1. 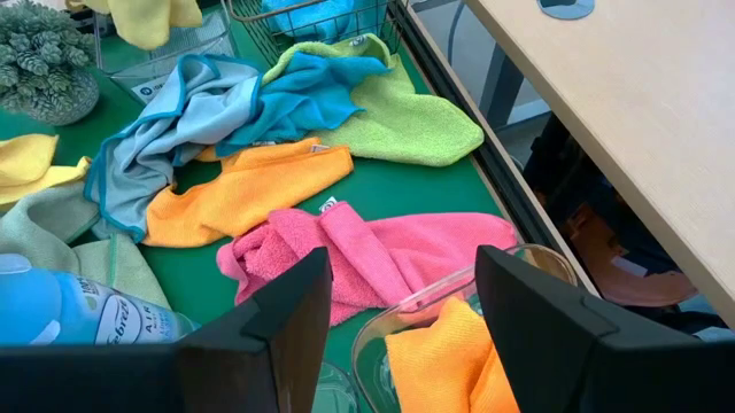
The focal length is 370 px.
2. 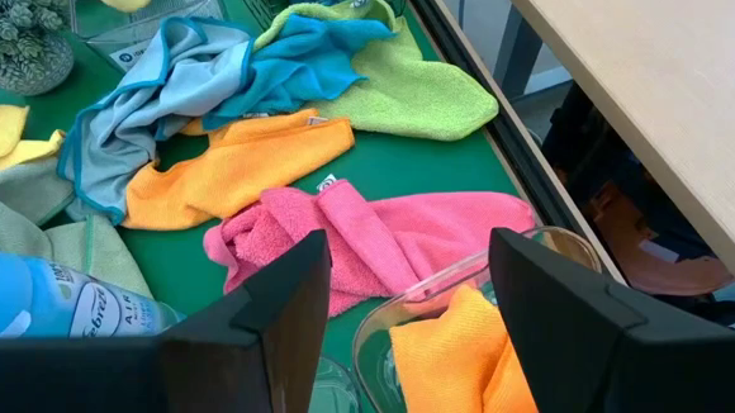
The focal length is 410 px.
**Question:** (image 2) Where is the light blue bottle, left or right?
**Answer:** Left.

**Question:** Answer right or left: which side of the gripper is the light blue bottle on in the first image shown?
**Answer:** Left.

